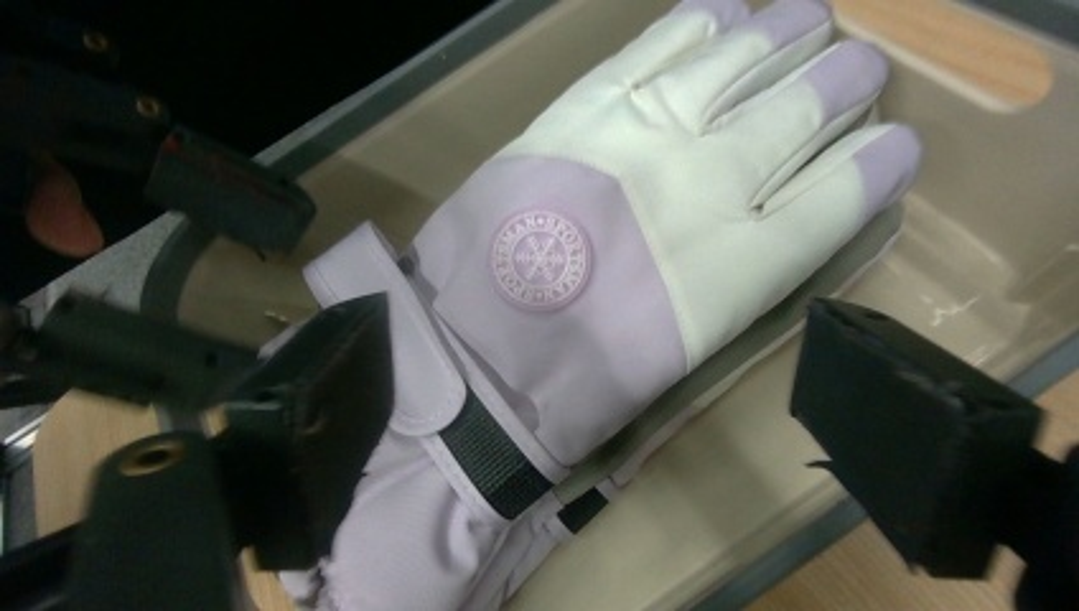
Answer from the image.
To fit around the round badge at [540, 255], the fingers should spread 0.028 meters.
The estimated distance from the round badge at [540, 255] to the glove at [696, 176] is 0.051 meters.
